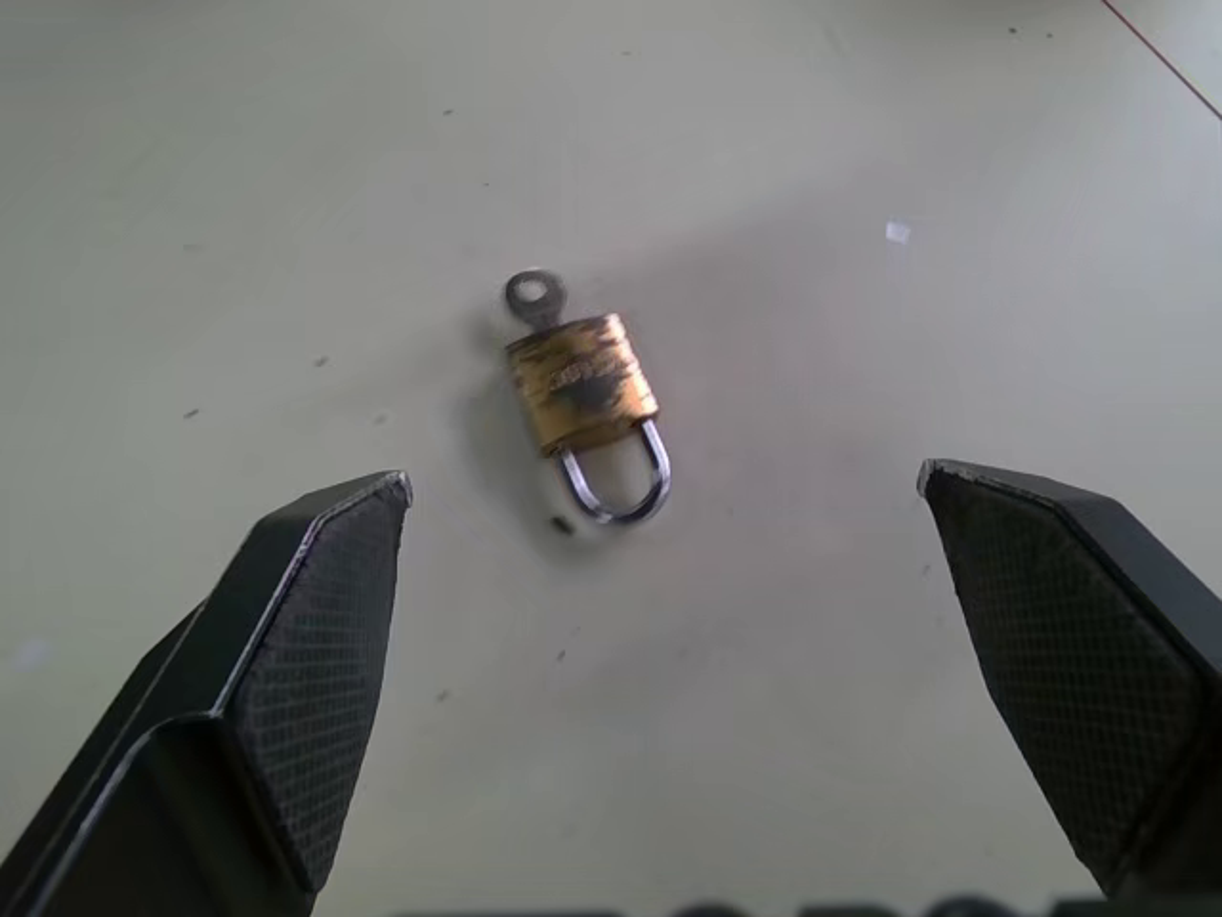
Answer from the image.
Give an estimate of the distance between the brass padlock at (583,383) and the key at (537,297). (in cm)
That's roughly 2.4 cm.
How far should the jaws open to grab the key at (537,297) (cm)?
My estimate is 1.2 cm.
